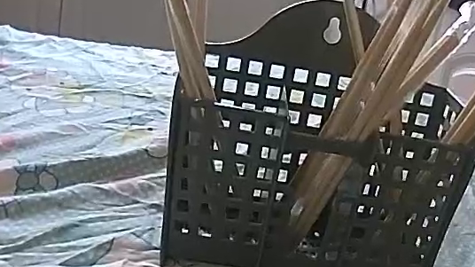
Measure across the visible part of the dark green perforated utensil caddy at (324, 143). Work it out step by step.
Physical size ≈ 17.5 cm
Opposite edges: (171, 121), (474, 166)
Size in the image = √((474 - 171)² + (166 - 121)²) = 306 px
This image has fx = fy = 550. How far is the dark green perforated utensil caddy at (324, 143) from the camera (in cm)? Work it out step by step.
Distance from the camera = focal length × physical size / size in the image = 550 × 17.5 / 306 = 31.5 cm
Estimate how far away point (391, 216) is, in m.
0.32
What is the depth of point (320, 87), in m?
0.36
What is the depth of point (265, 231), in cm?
31.8
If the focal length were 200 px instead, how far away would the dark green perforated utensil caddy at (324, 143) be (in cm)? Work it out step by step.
Distance from the camera = focal length × physical size / size in the image = 200 × 17.5 / 306 = 11.4 cm
